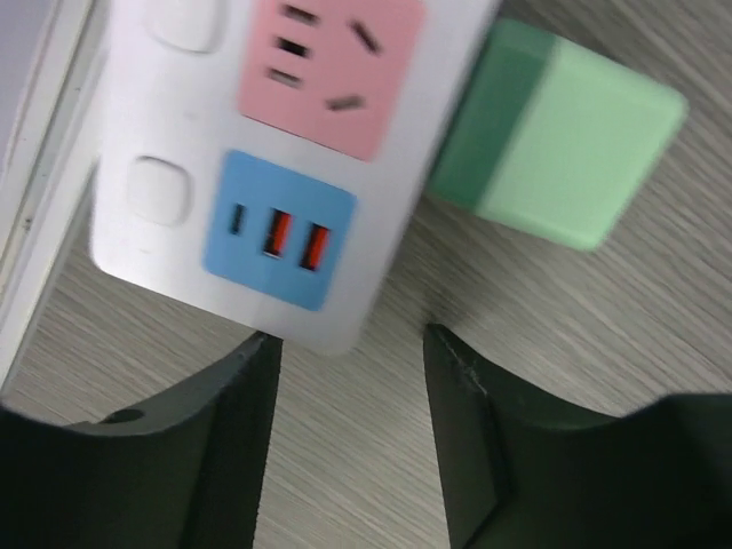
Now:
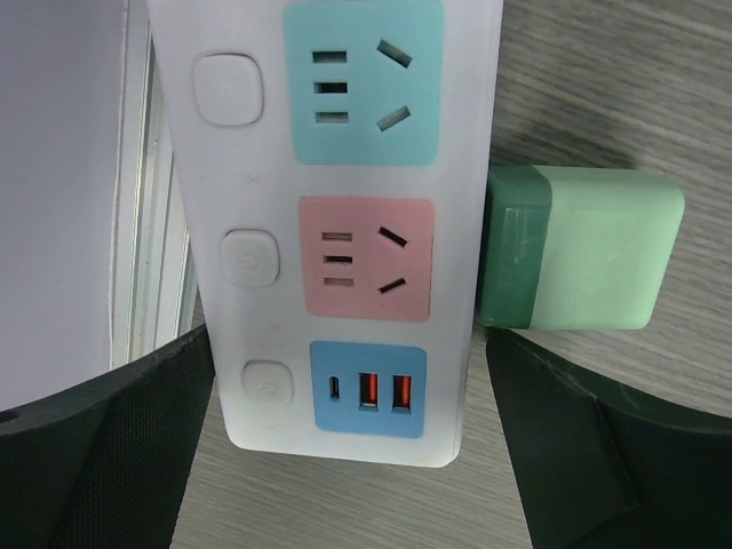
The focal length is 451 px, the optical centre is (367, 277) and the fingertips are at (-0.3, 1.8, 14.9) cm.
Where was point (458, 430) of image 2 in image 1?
[365, 313]
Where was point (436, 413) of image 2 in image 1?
[345, 285]
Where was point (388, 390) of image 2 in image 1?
[298, 240]
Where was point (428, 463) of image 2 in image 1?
[319, 347]
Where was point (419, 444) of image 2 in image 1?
[314, 318]
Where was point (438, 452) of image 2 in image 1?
[335, 334]
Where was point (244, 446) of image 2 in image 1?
[107, 270]
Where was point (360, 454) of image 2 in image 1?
[243, 314]
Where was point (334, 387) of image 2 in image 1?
[236, 219]
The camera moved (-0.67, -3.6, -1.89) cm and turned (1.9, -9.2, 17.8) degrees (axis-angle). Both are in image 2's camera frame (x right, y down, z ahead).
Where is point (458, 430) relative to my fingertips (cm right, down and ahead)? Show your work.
Match in image 1: (365, 313)
Lens distortion: small
Without the rotation = (365, 313) rotated by (-1.9, 9.2, -17.8) degrees = (451, 316)
Shift in y = 316 - 430 = -114 px
Pixels from centre = 316 - 277 = 39 px
Depth = (focal length * move down - pixels from centre * move ahead) / shift = (451 * (-3.6) - 39 * (-1.89)) / (-114) = (-1623.6 - (-73.71)) / (-114) = -1549.89 / (-114) = 13.6 cm
Right of the camera = (x - centre x) * depth / focal length = (458 - 367) * 13.6 / 451 = 2.7 cm
Down from the camera = (y - centre y) * depth / focal length = (430 - 277) * 13.6 / 451 = 4.6 cm
From the fingertips = (right, down, depth) - fingertips = (2.7, 4.6, 13.6) - (-0.3, 1.8, 14.9) = (3.0, 2.8, -1.3) cm
If I closed now, would that point be between the fingertips? maybe
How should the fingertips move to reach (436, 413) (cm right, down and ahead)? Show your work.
Match in image 1: (345, 285)
Lens distortion: small
Without the rotation = (345, 285) rotated by (-1.9, 9.2, -17.8) degrees = (422, 295)
Shift in y = 295 - 413 = -118 px
Pixels from centre = 295 - 277 = 18 px
Depth = (focal length * move down - pixels from centre * move ahead) / shift = (451 * (-3.6) - 18 * (-1.89)) / (-118) = (-1623.6 - (-34.02)) / (-118) = -1589.58 / (-118) = 13.5 cm
Right of the camera = (x - centre x) * depth / focal length = (436 - 367) * 13.5 / 451 = 2.1 cm
Down from the camera = (y - centre y) * depth / focal length = (413 - 277) * 13.5 / 451 = 4.1 cm
From the fingertips = (right, down, depth) - fingertips = (2.1, 4.1, 13.5) - (-0.3, 1.8, 14.9) = (2.4, 2.3, -1.4) cm
If I closed now, would that point be between the fingertips? maybe
